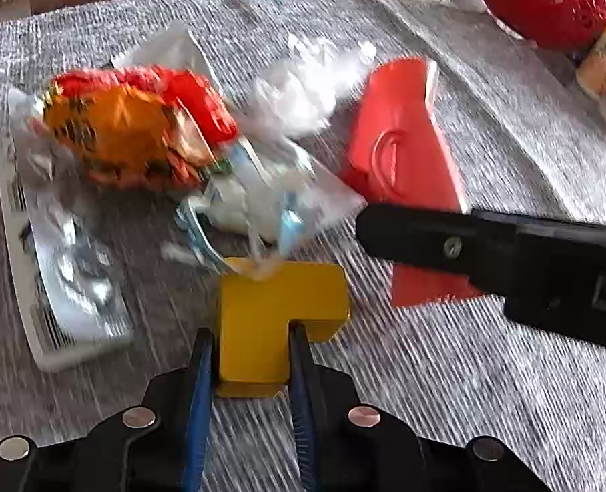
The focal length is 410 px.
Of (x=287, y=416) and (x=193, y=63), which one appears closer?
(x=287, y=416)

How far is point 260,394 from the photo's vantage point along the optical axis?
0.119 metres

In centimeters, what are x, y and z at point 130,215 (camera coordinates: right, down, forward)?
(-6.4, -1.1, 14.5)

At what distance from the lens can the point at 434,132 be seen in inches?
5.40

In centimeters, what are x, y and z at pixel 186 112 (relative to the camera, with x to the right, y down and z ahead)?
(-3.4, -4.0, 11.5)

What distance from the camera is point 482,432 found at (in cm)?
13.8

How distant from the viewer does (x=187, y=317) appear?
13.1 centimetres

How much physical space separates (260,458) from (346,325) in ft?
0.186

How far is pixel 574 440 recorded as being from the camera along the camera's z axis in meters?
0.146

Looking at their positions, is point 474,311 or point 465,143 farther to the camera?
point 465,143

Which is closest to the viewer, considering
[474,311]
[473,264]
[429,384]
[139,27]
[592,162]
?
[473,264]

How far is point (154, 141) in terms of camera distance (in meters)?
0.112

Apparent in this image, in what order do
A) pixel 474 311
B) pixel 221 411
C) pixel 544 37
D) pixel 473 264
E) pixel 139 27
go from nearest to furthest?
pixel 473 264 < pixel 221 411 < pixel 474 311 < pixel 139 27 < pixel 544 37

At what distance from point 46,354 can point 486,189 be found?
222 millimetres

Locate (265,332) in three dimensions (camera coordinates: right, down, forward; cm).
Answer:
(-1.1, 2.5, 11.6)

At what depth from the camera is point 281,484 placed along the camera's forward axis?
11.1 centimetres

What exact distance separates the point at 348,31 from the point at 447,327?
8.70 inches

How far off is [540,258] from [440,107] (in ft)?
0.672

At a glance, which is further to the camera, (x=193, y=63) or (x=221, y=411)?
(x=193, y=63)

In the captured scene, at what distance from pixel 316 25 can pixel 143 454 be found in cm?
27.8

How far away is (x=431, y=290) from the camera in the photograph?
0.401 feet

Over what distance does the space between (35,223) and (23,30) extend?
0.587ft

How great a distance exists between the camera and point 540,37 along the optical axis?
0.401 metres
